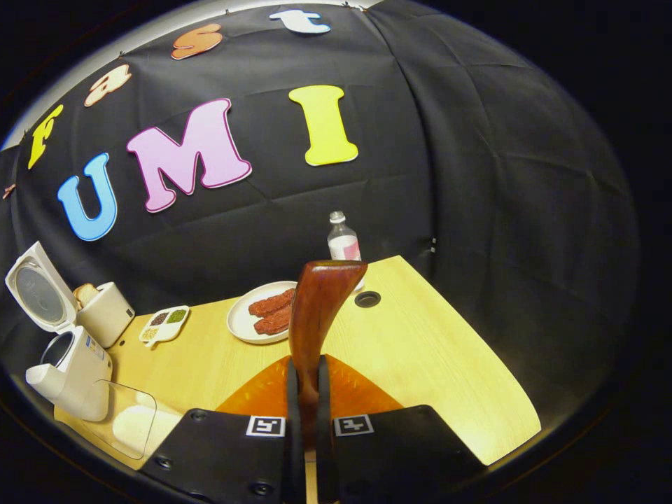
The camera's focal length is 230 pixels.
<question>Guess how far the spot at pixel (298, 317) is from the lens. Answer in a sentence.</question>
<answer>The spot at pixel (298, 317) sits about 10.3 cm away.</answer>
<question>The spot at pixel (492, 283) vs the spot at pixel (297, 106), which is nearer the lens? Tell me briefly.</question>
<answer>Closer: the spot at pixel (297, 106)</answer>
<question>Range to the spot at pixel (335, 129)? Tell me briefly.</question>
<answer>About 55.9 cm.</answer>
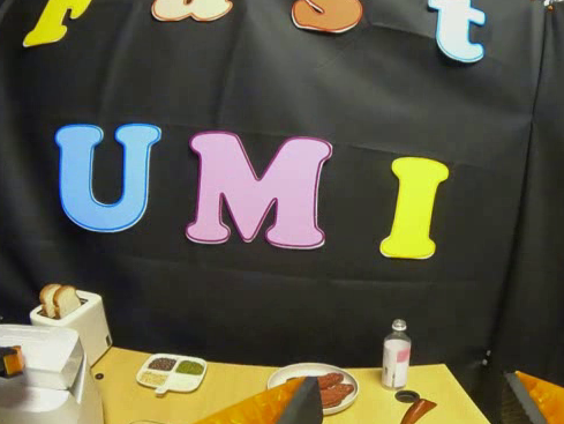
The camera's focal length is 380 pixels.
<question>Guess how far the spot at pixel (303, 81) is from the lens. Answer in a sentence.</question>
<answer>The spot at pixel (303, 81) sits about 91.9 cm away.</answer>
<question>The spot at pixel (501, 61) vs the spot at pixel (368, 382), which is nearer the lens? Tell me briefly.</question>
<answer>Closer: the spot at pixel (368, 382)</answer>
<question>Range to the spot at pixel (427, 113)? Tell me briefly.</question>
<answer>About 92.3 cm.</answer>
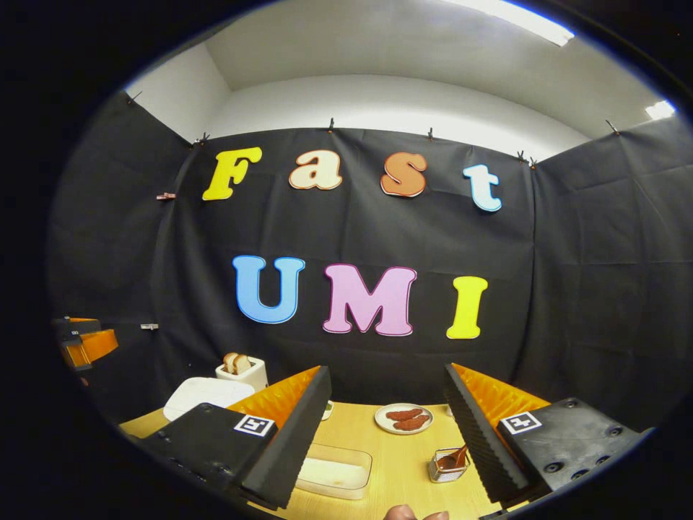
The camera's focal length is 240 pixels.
<question>Guess how far the spot at pixel (248, 199) is from the lens. Answer in a sentence.</question>
<answer>The spot at pixel (248, 199) sits about 99.3 cm away.</answer>
<question>Range to the spot at pixel (403, 160)? Tell me briefly.</question>
<answer>About 98.6 cm.</answer>
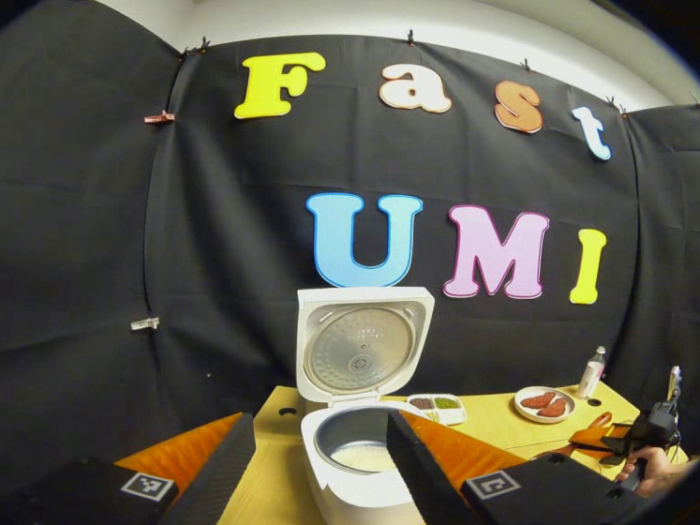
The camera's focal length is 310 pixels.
<question>Guess how far the spot at pixel (156, 260) is from the lens. Answer in a sentence.</question>
<answer>The spot at pixel (156, 260) sits about 76.1 cm away.</answer>
<question>Range to the spot at pixel (270, 109)? Tell me briefly.</question>
<answer>About 79.8 cm.</answer>
